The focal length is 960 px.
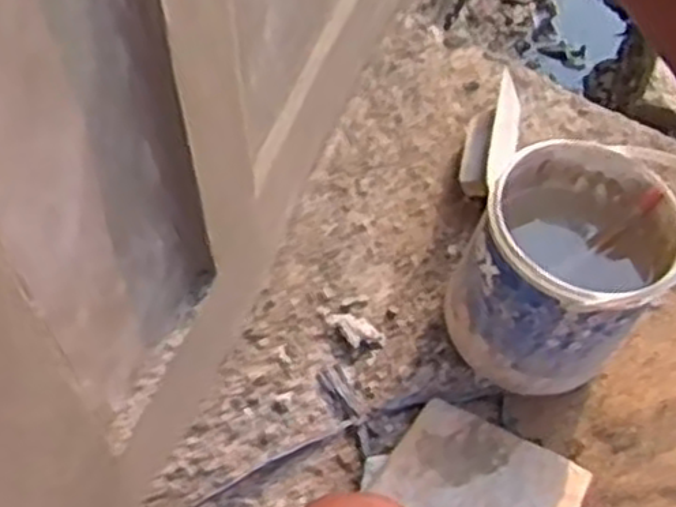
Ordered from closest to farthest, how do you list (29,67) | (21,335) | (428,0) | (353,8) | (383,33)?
1. (29,67)
2. (21,335)
3. (353,8)
4. (383,33)
5. (428,0)

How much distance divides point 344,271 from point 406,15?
34.0cm

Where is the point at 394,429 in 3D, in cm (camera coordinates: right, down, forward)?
(5.3, 16.6, 90.2)

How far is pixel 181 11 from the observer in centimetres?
58.0

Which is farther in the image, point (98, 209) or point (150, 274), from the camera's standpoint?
point (150, 274)

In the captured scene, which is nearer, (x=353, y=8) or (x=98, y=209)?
(x=98, y=209)

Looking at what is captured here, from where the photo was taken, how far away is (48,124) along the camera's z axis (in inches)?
20.05

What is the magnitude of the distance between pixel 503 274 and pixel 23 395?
43.5cm

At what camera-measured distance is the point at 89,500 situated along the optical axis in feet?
2.315

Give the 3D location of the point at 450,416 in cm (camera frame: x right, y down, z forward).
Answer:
(10.2, 14.8, 87.2)

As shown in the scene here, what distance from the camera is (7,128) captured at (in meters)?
0.475

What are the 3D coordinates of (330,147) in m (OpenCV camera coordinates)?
(-0.008, -0.117, 1.056)

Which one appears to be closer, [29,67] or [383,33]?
[29,67]

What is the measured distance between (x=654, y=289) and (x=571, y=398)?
18.6 cm

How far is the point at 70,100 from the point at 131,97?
0.247 feet

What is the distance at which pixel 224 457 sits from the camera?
870 mm

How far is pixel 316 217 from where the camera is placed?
101.9 centimetres

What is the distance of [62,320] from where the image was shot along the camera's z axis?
1.982ft

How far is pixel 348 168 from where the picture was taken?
105.6cm

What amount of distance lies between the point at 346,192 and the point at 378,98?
13.4 centimetres

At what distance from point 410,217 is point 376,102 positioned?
0.495ft

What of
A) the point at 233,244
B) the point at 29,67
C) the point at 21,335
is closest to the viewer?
the point at 29,67

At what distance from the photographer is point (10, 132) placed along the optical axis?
47.6 cm
